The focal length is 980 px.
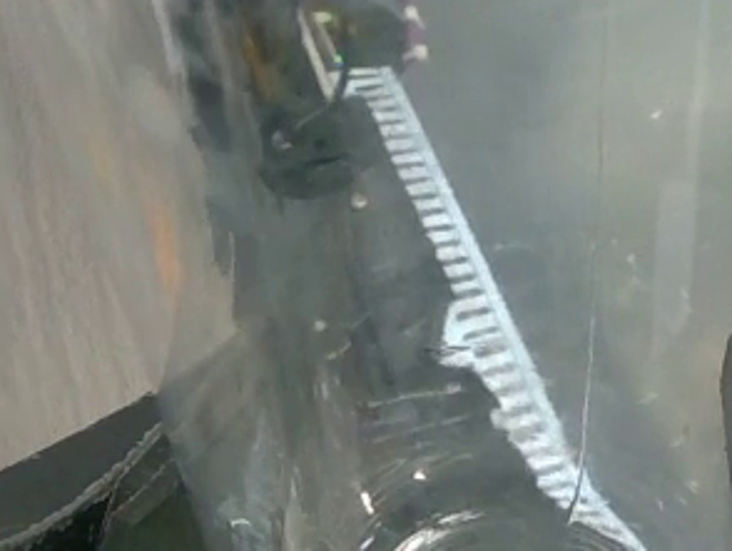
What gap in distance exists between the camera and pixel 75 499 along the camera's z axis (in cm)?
8.8

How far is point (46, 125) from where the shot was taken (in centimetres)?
52.5

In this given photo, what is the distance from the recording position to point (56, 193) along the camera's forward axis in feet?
1.642

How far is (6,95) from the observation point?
53.4 centimetres

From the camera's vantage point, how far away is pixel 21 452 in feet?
1.388

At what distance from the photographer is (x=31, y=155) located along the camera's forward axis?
0.513 m

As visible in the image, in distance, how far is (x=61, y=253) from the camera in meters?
0.481

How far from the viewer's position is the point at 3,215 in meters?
0.490
